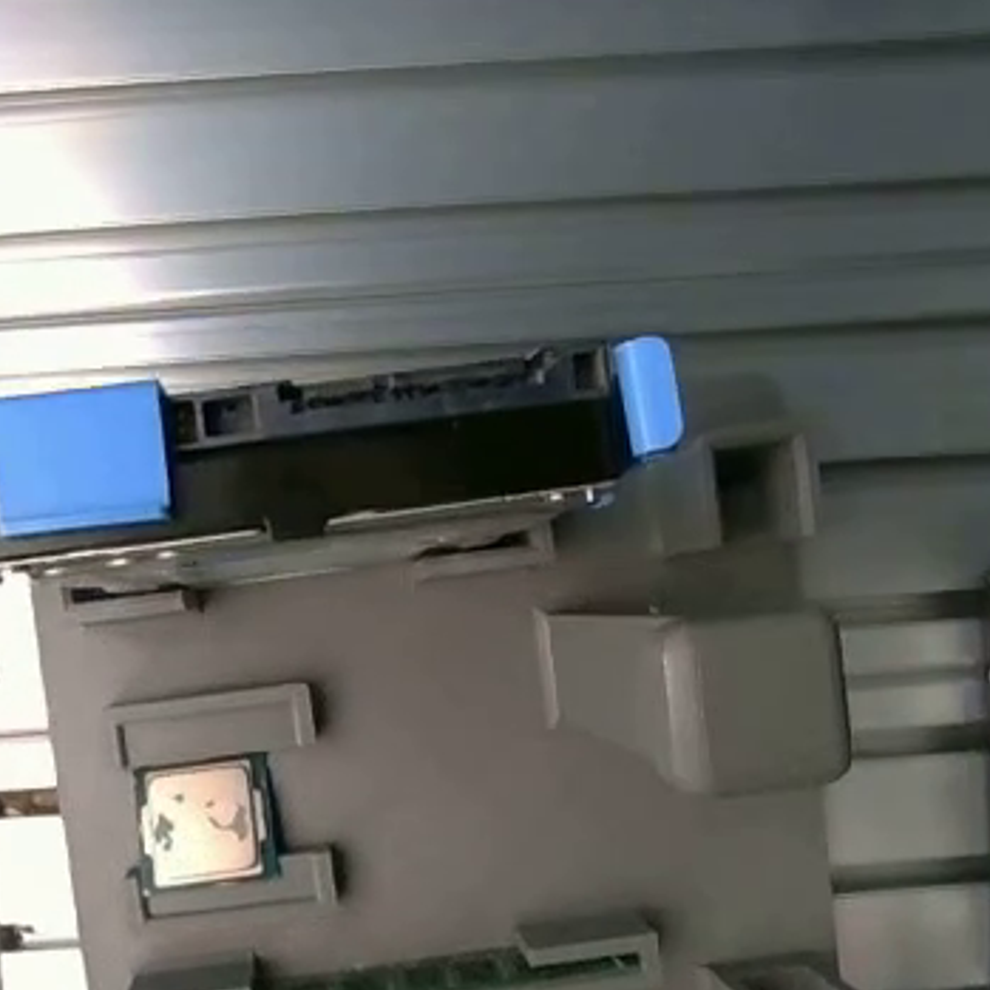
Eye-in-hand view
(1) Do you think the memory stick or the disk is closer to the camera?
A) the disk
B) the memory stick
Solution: A) the disk
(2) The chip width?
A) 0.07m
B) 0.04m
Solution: B) 0.04m
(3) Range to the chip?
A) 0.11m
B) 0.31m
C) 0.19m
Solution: B) 0.31m
